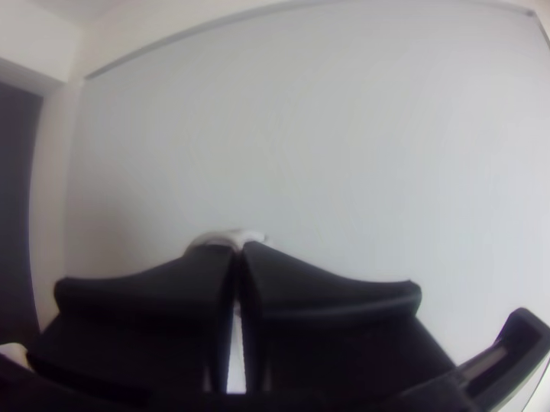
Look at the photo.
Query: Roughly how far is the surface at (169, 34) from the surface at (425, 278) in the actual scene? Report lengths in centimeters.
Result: 105.2cm
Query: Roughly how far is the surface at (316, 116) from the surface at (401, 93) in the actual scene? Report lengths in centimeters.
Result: 21.4cm
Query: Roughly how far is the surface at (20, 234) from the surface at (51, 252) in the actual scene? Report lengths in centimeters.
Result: 44.0cm
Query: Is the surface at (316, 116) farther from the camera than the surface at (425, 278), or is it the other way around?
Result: the surface at (316, 116)
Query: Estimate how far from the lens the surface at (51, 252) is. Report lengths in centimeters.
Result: 93.7cm
